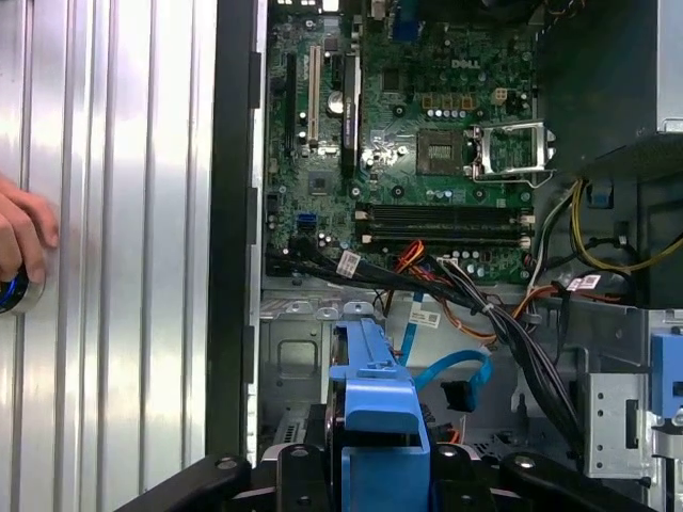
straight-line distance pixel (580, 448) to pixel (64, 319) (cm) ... 44.1
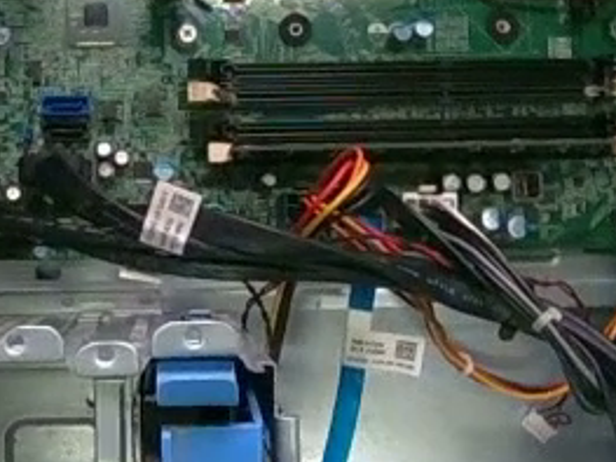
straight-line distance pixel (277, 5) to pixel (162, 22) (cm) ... 4.2
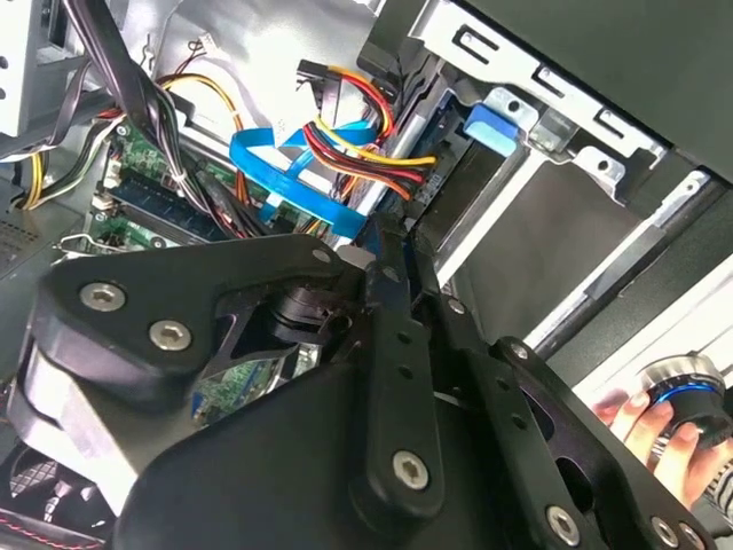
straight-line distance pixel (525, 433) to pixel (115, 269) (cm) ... 7.7
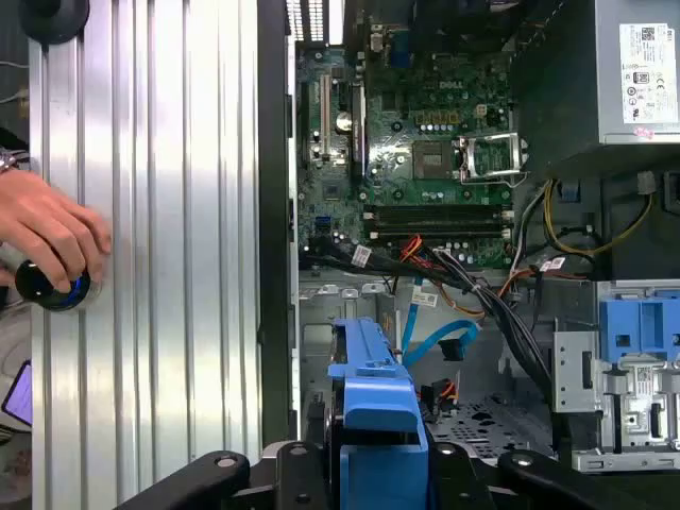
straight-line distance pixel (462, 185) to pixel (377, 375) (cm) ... 37.5
